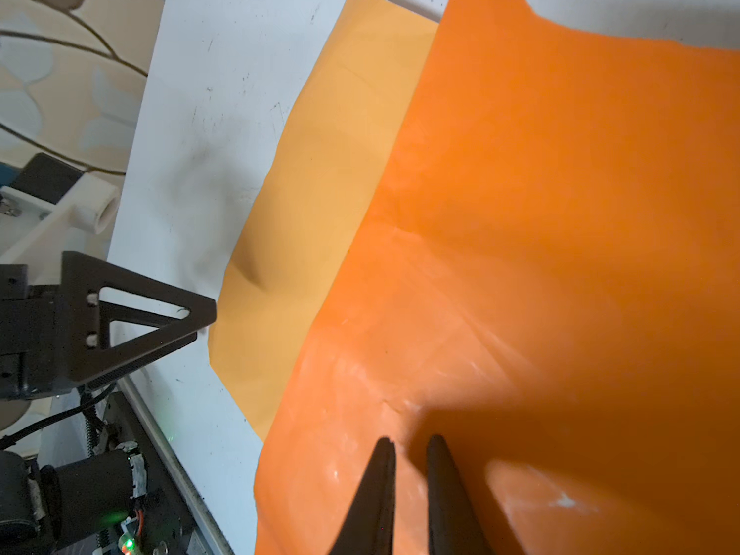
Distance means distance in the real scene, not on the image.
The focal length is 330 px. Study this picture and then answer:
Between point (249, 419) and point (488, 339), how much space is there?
0.243 meters

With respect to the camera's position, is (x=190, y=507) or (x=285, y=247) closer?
(x=285, y=247)

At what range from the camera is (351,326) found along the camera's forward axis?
0.115 metres

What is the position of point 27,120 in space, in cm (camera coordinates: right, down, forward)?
(-41.3, -18.1, 45.9)

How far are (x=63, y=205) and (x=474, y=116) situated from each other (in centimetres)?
30.5

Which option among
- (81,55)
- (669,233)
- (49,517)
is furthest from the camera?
(81,55)

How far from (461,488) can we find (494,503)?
0.021m

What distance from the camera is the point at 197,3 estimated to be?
38.1 cm

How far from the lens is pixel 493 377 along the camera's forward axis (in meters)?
0.089

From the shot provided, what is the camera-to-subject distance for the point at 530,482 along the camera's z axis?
8.1 centimetres

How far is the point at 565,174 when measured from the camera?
70mm

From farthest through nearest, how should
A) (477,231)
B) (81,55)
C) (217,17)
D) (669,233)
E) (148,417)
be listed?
(81,55)
(148,417)
(217,17)
(477,231)
(669,233)

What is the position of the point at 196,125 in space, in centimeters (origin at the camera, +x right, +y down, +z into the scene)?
(-17.6, -14.9, 36.5)

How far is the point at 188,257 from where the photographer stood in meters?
0.357

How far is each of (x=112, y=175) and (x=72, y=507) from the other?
406 millimetres

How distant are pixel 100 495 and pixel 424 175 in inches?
16.12

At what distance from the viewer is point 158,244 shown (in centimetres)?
40.2

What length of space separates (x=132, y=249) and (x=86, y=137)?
7.23 inches

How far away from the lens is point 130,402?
415 millimetres

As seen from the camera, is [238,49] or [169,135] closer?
[238,49]

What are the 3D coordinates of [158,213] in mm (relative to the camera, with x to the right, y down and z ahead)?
(-236, -69, 408)

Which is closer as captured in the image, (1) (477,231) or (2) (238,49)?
(1) (477,231)

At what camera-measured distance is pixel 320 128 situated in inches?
9.04
